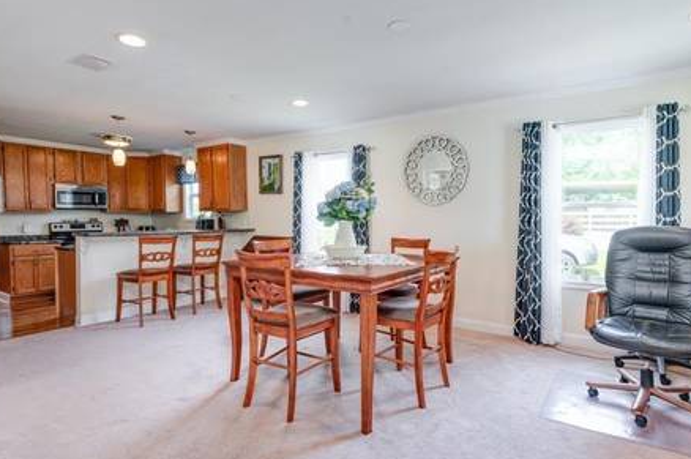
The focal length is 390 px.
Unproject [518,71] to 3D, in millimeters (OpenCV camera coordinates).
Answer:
(1397, -1266, 2998)

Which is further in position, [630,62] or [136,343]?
[136,343]

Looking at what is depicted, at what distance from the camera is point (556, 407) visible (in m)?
2.32

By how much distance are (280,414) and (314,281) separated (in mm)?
823

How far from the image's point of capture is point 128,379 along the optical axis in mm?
2977

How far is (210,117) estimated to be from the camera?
4.70 meters

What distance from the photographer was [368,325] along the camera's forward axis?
2.15 meters

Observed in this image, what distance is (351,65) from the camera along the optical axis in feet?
9.71

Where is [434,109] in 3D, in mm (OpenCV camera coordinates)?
(985, -1301, 4136)

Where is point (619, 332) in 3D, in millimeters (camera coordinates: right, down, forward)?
(1641, 614, 2177)

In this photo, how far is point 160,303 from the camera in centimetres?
521

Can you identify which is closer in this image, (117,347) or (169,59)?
(169,59)

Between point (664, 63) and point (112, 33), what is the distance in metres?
3.87

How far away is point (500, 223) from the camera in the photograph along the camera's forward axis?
379 cm

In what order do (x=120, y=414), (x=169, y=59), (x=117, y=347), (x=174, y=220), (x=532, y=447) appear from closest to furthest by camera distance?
1. (x=532, y=447)
2. (x=120, y=414)
3. (x=169, y=59)
4. (x=117, y=347)
5. (x=174, y=220)

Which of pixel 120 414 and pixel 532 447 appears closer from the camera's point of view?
pixel 532 447

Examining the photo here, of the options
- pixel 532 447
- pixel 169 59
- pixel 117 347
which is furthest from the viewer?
pixel 117 347

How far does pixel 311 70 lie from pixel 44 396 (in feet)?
9.61

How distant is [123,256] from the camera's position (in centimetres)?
486

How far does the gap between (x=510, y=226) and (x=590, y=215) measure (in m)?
0.71

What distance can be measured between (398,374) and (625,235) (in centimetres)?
194

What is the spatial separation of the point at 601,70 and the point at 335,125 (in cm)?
298

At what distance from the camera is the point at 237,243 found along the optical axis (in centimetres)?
600
